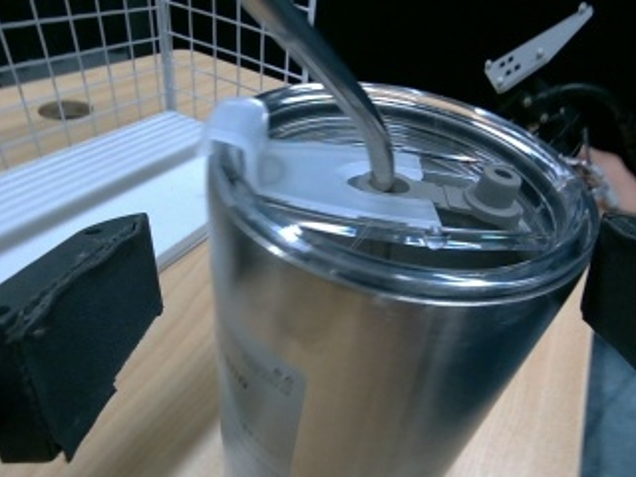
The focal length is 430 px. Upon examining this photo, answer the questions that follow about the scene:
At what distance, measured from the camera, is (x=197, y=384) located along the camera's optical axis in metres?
0.225

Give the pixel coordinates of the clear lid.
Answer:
(406,189)

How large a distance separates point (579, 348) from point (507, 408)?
3.11 inches

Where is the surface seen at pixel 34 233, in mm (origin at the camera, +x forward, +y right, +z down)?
(279, -178, -3)

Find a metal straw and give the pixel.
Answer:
(336, 80)

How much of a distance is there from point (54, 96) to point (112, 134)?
0.419 ft

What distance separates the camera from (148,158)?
0.363 m

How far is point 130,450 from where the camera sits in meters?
0.197

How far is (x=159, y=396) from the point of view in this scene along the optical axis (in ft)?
0.716

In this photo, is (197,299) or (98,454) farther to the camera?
(197,299)

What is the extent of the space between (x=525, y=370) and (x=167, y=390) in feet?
0.667

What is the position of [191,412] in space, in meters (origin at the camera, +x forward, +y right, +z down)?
(0.213, -0.061, 0.085)

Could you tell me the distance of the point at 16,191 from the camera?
0.310m

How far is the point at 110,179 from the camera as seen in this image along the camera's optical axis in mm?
334

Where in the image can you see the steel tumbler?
(366,328)

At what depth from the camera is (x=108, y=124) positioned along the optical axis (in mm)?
432

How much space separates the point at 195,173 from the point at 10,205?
0.125 meters

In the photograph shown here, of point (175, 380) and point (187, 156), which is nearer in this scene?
point (175, 380)

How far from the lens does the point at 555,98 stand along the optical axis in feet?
1.009

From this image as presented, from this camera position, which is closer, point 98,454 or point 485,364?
point 485,364
